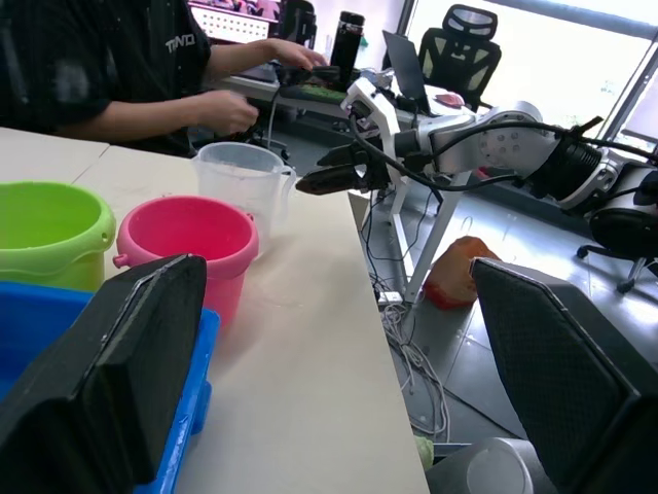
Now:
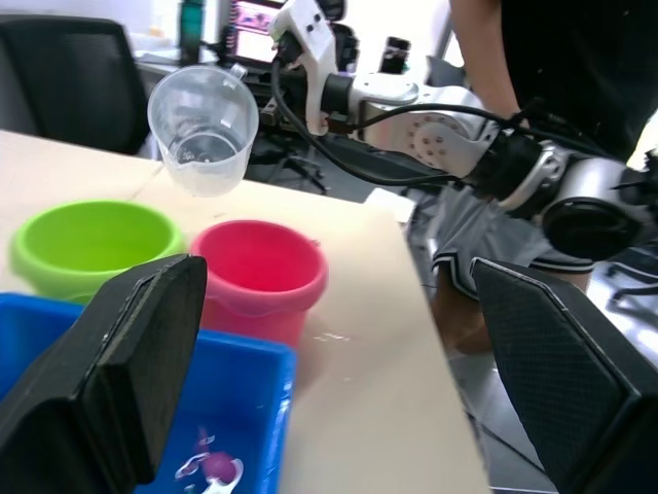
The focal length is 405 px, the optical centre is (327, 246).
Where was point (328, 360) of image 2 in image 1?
[267, 327]
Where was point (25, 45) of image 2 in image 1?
out of view
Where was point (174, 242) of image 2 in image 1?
[103, 218]
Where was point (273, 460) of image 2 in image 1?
[185, 412]
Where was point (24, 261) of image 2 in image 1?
out of view
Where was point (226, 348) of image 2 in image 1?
hidden
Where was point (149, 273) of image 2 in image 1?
on the gripper
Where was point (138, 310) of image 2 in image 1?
on the gripper
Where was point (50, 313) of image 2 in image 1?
out of view
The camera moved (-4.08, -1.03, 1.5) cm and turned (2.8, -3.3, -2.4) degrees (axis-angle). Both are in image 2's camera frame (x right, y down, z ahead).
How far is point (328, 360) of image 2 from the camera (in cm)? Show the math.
In image 1: (267, 327)
Lens distortion: small
Corrected for the turn = (267, 327) rotated by (-2.8, 3.3, 2.4) degrees = (286, 345)
Disparity in x = 286 − 328 = -42 px
Pixels from centre = 286 − 327 = -41 px
Depth = (focal length × move right − pixels from centre × move ahead) ÷ disparity = (405 × (-4.08) − (-41) × 1.5) ÷ (-42) = (-1652.4 − (-61.5)) ÷ (-42) = -1590.9 ÷ (-42) = 37.9 cm
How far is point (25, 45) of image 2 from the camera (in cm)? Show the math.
In image 1: out of view, so can't triangulate
Depth ≈ 85.3 cm
